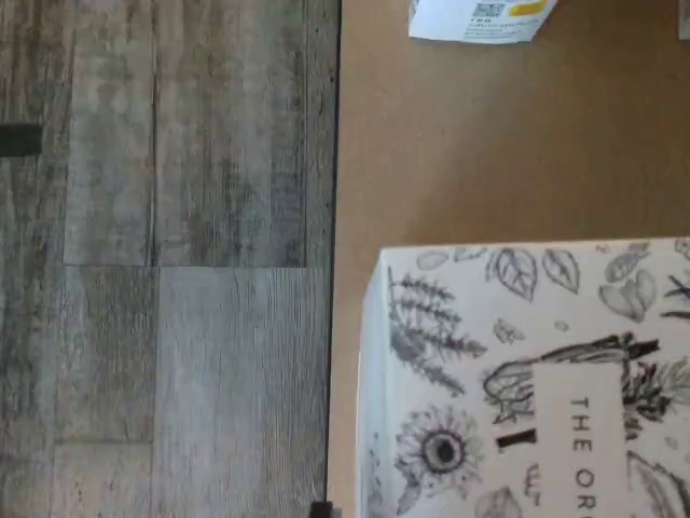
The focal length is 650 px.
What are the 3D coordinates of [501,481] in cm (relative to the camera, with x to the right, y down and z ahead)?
(2.5, 3.5, 10.9)

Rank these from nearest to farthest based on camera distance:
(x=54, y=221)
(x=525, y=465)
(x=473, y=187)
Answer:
(x=525, y=465) < (x=473, y=187) < (x=54, y=221)

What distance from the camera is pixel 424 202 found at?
0.299 m

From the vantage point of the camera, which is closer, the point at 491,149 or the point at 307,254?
the point at 491,149

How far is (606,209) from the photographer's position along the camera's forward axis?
0.300 meters

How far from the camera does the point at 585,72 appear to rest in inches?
12.01

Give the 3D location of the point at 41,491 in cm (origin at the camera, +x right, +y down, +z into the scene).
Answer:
(-17.0, 11.9, 35.5)

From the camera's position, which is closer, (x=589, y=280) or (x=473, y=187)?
(x=589, y=280)

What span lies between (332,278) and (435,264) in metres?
0.251

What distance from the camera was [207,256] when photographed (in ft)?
1.212

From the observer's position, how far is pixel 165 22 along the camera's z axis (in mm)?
381

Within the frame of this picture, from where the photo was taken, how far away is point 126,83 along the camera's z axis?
377mm

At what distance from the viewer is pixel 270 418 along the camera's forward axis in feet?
1.189

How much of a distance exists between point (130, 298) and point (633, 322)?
30.7cm

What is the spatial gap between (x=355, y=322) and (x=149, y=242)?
0.144 m

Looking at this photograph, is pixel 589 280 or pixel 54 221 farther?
pixel 54 221

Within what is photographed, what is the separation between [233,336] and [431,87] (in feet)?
0.564

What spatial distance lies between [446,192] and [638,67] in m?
0.108

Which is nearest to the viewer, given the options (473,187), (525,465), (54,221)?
(525,465)

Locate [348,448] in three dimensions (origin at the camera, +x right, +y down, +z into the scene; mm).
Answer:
(-2, 79, 289)

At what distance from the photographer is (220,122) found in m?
0.377

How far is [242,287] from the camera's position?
368 mm
